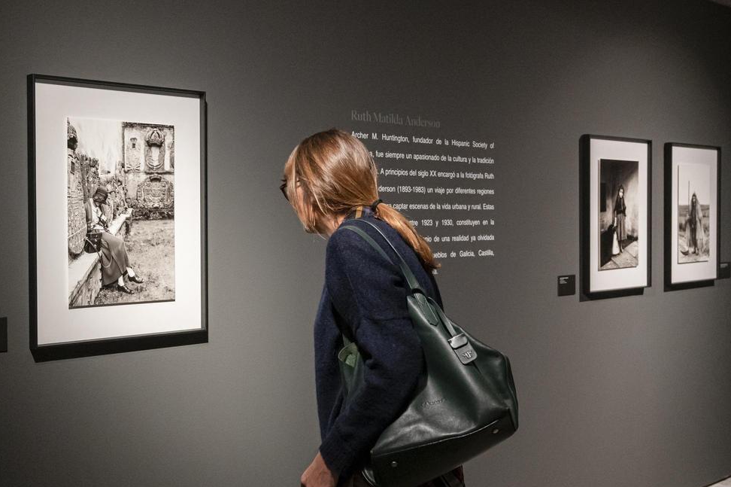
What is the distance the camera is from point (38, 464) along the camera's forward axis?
8.10 ft

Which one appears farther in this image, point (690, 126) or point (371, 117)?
point (690, 126)

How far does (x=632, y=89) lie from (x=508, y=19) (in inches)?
42.5

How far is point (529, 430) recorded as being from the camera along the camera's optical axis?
4.03 m

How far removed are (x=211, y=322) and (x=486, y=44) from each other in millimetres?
1895

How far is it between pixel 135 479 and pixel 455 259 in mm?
1679

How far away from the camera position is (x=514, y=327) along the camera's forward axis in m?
3.96

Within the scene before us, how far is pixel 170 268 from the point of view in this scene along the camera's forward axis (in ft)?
8.93

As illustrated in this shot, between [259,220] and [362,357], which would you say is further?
[259,220]

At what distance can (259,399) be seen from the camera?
9.85 ft

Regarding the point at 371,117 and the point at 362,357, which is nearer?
the point at 362,357

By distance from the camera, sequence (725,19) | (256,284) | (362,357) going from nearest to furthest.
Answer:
(362,357) → (256,284) → (725,19)

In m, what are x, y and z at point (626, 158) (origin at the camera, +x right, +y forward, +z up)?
(1.41, 4.55, 0.46)

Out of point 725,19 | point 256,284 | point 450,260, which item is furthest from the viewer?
point 725,19

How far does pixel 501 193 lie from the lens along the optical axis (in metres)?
3.91

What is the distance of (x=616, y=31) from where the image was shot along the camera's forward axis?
4.54m

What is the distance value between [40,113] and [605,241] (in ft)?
9.78

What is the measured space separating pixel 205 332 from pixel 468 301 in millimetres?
1365

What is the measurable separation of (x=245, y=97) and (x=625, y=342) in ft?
8.78

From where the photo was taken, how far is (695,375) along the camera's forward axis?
5114 millimetres

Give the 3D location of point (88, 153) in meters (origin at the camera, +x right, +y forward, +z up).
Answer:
(-0.84, 2.52, 0.27)

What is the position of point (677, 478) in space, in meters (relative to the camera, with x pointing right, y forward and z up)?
(1.86, 4.97, -1.40)

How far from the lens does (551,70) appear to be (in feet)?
13.7
